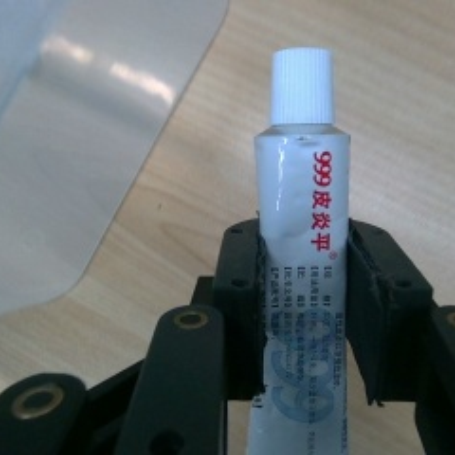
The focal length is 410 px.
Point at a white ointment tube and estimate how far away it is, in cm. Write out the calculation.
Pixel: (300, 247)
Opposite edges: (261, 251), (345, 251)
Span in the image = 345 − 261 = 84 px
Actual span ≈ 1.9 cm
Distance = focal length × actual span ÷ span in the image = 410 × 1.9 ÷ 84 = 9.3 cm
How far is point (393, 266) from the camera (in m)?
0.081
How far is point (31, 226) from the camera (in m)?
0.180
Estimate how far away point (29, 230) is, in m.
0.180
